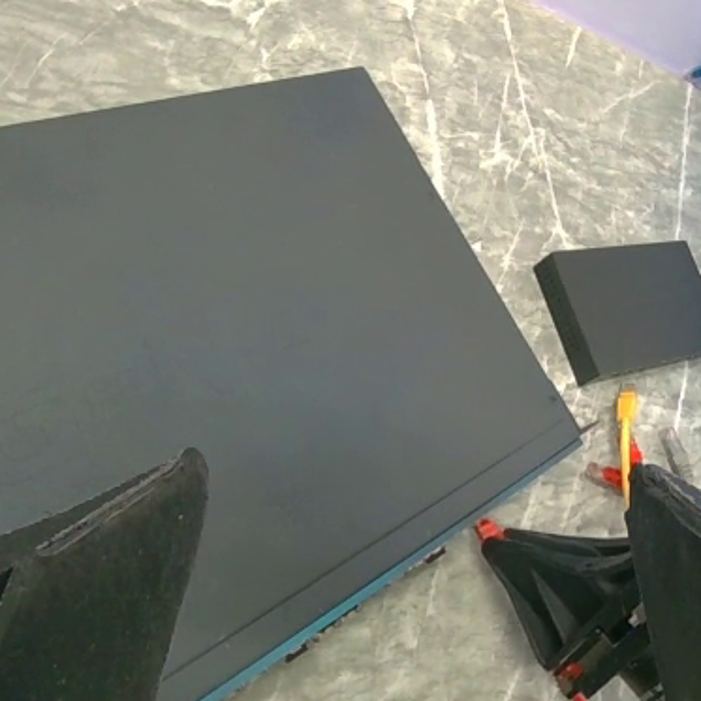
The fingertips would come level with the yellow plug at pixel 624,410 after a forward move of 25.2 cm.
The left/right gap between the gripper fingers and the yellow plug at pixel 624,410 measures 13.5 cm right.
